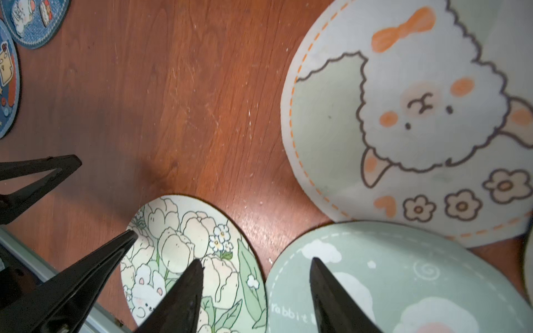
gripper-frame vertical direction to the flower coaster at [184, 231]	down
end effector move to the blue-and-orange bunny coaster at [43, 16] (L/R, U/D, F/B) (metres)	left by 0.273 / up by 0.138 / forward by 0.221
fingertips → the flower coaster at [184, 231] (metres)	0.122
